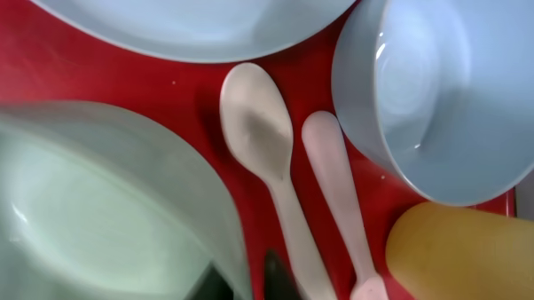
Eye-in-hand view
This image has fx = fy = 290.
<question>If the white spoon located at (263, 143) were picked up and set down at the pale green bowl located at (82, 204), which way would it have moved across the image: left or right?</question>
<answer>Left</answer>
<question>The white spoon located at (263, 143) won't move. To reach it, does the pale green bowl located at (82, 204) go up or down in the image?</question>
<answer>Up</answer>
